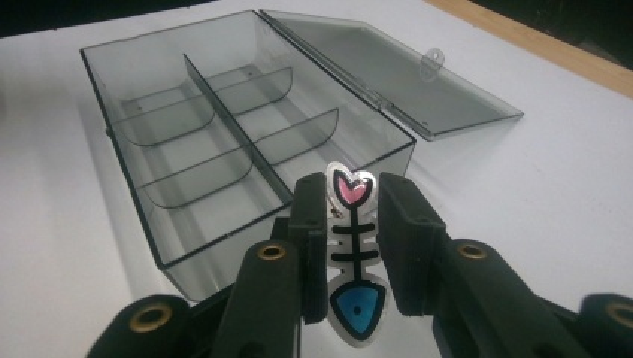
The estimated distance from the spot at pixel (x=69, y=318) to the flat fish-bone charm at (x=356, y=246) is 5.5 in.
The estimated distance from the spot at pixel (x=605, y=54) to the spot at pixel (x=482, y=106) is 74.1 in.
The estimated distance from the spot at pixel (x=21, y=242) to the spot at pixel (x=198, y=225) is 3.6 in.
